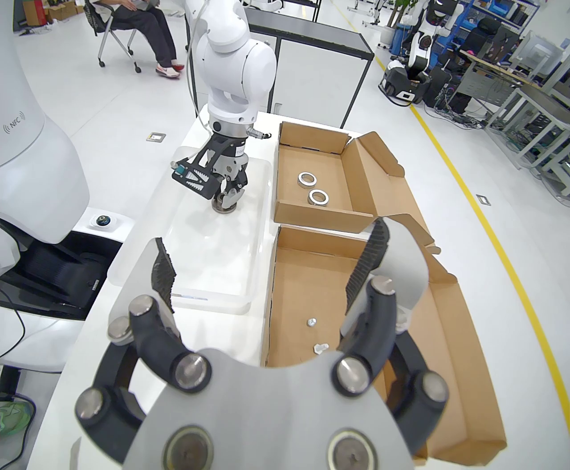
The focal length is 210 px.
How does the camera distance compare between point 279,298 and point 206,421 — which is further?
point 279,298

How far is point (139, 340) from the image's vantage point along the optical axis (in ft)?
0.218

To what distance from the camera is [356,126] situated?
90.20 inches

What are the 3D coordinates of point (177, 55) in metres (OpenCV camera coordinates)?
(-1.200, -2.187, 2.613)

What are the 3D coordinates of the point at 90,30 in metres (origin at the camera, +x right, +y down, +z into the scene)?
(-2.687, -2.934, 2.873)

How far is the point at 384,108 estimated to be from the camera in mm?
2726

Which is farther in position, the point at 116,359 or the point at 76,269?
the point at 76,269

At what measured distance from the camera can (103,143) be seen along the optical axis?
1.601 m

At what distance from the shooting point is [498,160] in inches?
99.40

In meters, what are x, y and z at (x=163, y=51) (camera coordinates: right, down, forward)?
(-1.091, -1.771, 2.055)

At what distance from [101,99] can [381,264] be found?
9.030ft

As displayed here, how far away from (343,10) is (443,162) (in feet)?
15.715

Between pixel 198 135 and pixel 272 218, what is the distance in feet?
1.182

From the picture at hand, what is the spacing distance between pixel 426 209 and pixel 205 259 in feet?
6.299

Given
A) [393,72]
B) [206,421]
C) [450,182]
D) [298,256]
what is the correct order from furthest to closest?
[393,72] > [450,182] > [298,256] > [206,421]

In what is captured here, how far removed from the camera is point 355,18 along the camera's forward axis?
4320mm

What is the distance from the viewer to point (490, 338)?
114.3cm

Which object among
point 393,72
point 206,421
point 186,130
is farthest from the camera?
point 393,72

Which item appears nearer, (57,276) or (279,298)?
(279,298)

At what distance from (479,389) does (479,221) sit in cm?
201.2

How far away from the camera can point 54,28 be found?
2.834 meters

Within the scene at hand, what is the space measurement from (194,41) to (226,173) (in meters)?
0.200

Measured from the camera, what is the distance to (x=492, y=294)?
1.322 metres
